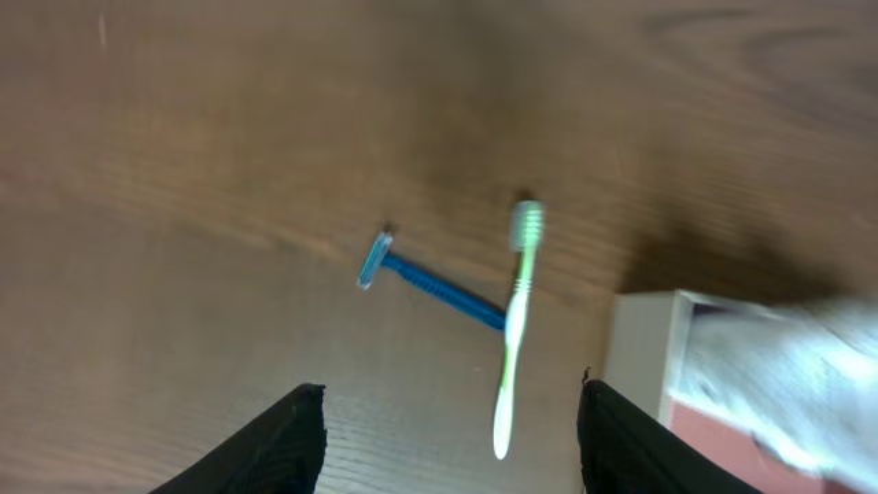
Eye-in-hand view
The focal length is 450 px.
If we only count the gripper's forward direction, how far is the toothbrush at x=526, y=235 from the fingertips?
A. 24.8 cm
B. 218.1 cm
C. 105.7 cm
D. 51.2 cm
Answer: A. 24.8 cm
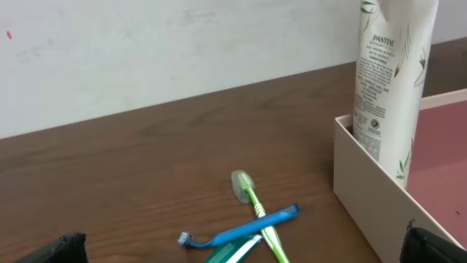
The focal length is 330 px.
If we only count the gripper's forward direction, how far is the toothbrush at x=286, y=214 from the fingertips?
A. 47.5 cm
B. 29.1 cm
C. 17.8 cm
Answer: C. 17.8 cm
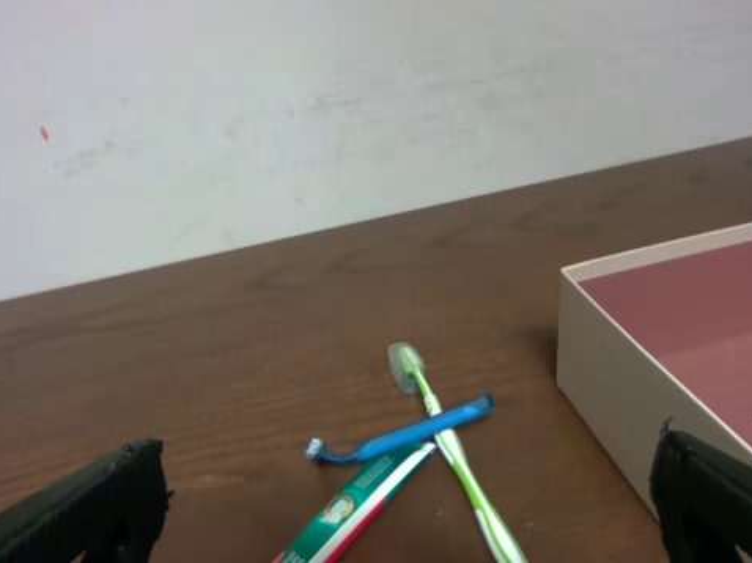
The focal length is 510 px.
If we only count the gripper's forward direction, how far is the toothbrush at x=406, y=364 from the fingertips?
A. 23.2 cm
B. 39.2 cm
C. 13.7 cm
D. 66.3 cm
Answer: A. 23.2 cm
